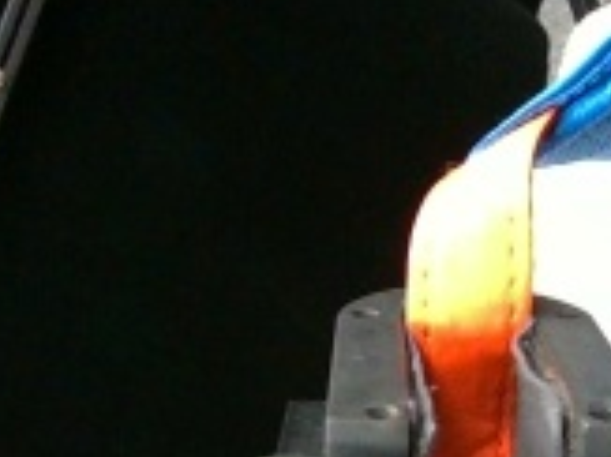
Query: Camera-to-spot at pixel [575, 350] range? Tell me briefly.
Result: Somewhere near 9.0 centimetres.
Query: Give me the depth of the spot at pixel [20, 368]. Tell me briefly.
Result: Maybe 108.1 centimetres.
Query: How far away does the spot at pixel [552, 31] sit from the point where this was shot? Tell me briefly.
Result: It's 168.2 centimetres away.
Query: Assess if the spot at pixel [492, 31] is at a larger distance from the camera than the spot at pixel [91, 368]. Reply YES or NO.
Result: YES
Query: Based on this photo, what's the distance between the spot at pixel [492, 31] and the spot at pixel [20, 368]? Tell me briefly.
Result: Roughly 95.9 centimetres in a straight line.
Query: Along the viewing direction, how far away is the spot at pixel [436, 69]? Tell me briefly.
Result: 139.6 centimetres.
Query: In the actual world, the spot at pixel [91, 368] is how far from the spot at pixel [436, 69]? Tell me briefly.
Result: I'd say 74.0 centimetres.
Query: I want to know how far the spot at pixel [159, 391] is from the camera. Tell me briefly.
Result: Around 115.8 centimetres.
